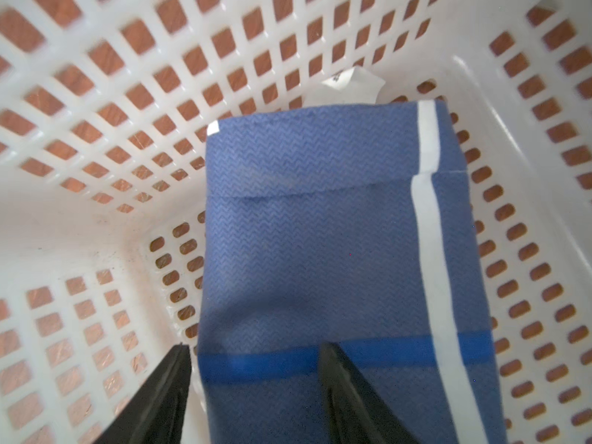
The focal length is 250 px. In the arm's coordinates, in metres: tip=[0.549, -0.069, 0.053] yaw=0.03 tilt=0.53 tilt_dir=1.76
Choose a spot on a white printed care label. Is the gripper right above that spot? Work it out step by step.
White printed care label: pixel (353, 85)
Where the gripper would land: (262, 359)
Offset right in the picture ≈ 0.042 m
Offset up in the picture ≈ 0.114 m
Picture right, in the arm's axes = (cos(yaw), sin(yaw)) = (cos(0.03), sin(0.03)) = (1.000, 0.030)
Picture up, in the arm's axes = (-sin(yaw), cos(yaw)) = (-0.030, 1.000)
Move = offset right × picture right + offset up × picture up = 0.042 × (1.000, 0.030) + 0.114 × (-0.030, 1.000) = (0.039, 0.115) m
Goal = tip + move = (0.549, -0.069) + (0.039, 0.115) = (0.588, 0.046) m
Length of the move = √(0.039² + 0.115²) = 0.121 m
Lined up (within 0.02 m)? 0.121 ≥ 0.02, so no
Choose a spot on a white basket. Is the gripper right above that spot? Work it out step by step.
White basket: pixel (528, 153)
Where the gripper would land: (262, 359)
Offset right in the picture ≈ 0.119 m
Offset up in the picture ≈ 0.080 m
Picture right, in the arm's axes = (cos(yaw), sin(yaw)) = (cos(0.03), sin(0.03)) = (1.000, 0.030)
Picture up, in the arm's axes = (-sin(yaw), cos(yaw)) = (-0.030, 1.000)
Move = offset right × picture right + offset up × picture up = 0.119 × (1.000, 0.030) + 0.080 × (-0.030, 1.000) = (0.117, 0.084) m
Goal = tip + move = (0.549, -0.069) + (0.117, 0.084) = (0.666, 0.015) m
Length of the move = √(0.117² + 0.084²) = 0.144 m
Lined up (within 0.02 m)? 0.144 ≥ 0.02, so no
